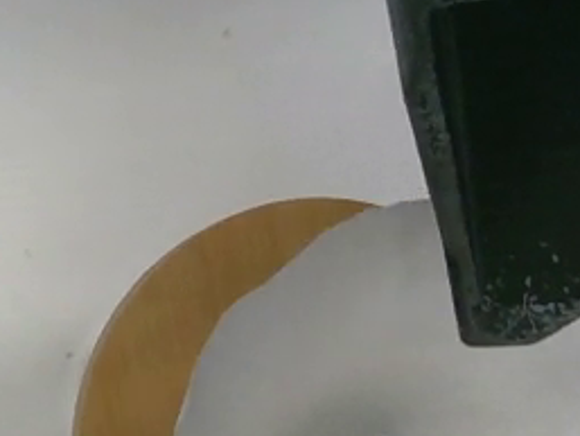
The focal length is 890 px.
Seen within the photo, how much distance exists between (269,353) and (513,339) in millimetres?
39

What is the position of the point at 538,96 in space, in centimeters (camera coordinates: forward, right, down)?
(10.4, 2.7, -1.3)

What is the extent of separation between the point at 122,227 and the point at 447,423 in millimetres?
217

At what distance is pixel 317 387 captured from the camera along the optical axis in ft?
0.442

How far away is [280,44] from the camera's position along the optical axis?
0.373 metres

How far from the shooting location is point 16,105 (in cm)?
33.1

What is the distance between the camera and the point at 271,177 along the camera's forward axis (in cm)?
36.3

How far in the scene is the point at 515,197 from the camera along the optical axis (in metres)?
0.117

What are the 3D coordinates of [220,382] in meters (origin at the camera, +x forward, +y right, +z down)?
(0.130, -0.010, 0.025)

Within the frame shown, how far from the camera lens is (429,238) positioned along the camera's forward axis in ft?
0.466

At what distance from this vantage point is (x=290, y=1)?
0.377 m

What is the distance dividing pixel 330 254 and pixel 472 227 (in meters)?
0.025

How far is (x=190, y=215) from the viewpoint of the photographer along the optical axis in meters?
0.349

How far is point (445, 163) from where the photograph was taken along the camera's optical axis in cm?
11.0

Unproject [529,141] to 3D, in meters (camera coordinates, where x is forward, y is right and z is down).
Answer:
(0.110, 0.028, -0.009)
